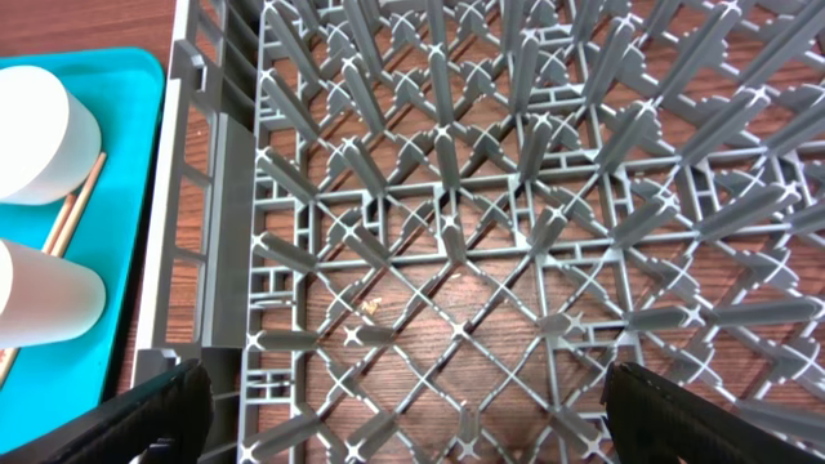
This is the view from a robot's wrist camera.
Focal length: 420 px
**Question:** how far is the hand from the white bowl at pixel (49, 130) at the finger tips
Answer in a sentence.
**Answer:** The distance separating the white bowl at pixel (49, 130) from the fingertips is 0.386 m.

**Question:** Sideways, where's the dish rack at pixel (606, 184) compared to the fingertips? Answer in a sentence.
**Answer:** I need to move sideways to line up with the dish rack, and the move is 0.132 m to the right.

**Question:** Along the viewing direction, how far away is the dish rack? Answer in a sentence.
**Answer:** The estimated depth of the dish rack from the camera is 0.282 m.

